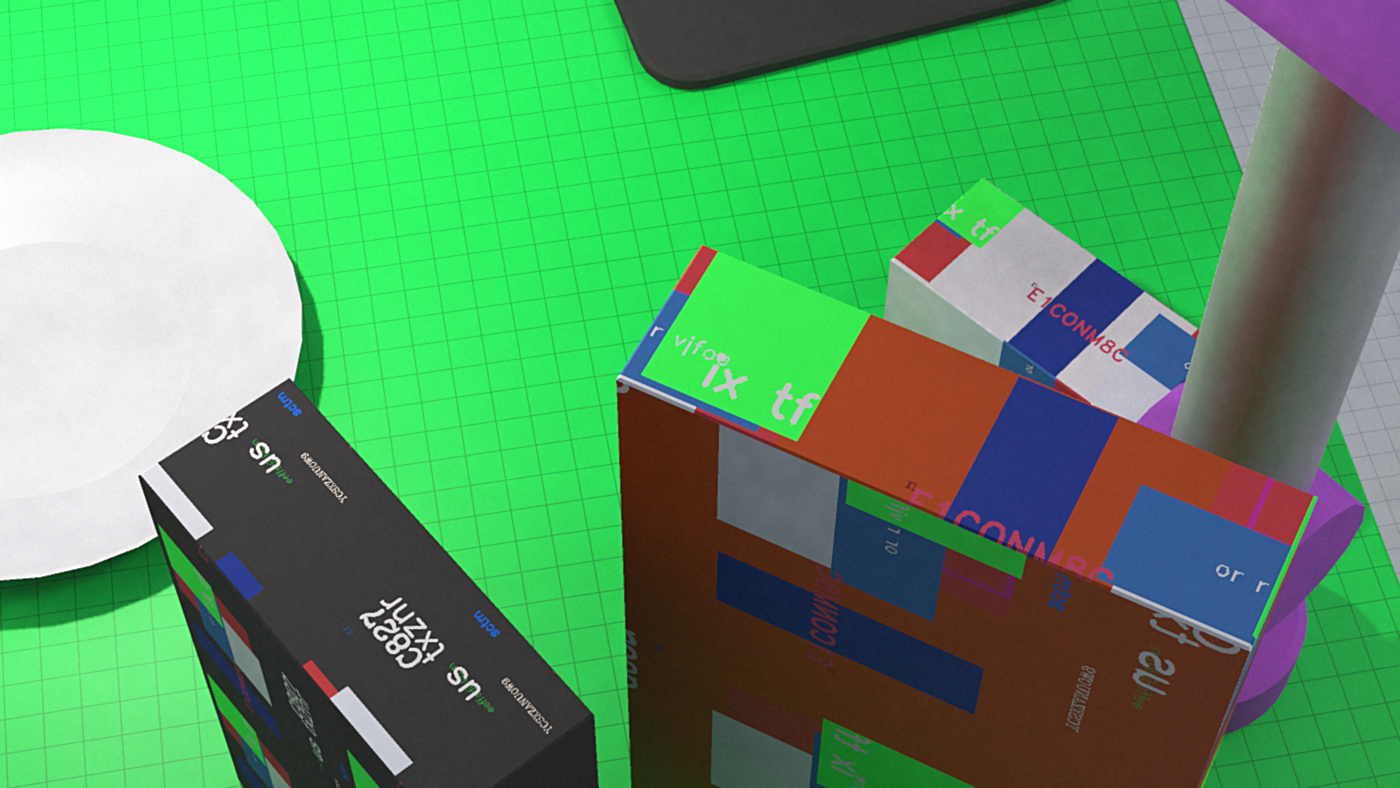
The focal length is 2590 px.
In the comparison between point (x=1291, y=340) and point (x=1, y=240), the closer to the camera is point (x=1291, y=340).
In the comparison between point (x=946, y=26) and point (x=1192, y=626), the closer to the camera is point (x=1192, y=626).
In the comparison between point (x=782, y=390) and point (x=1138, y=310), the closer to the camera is point (x=782, y=390).
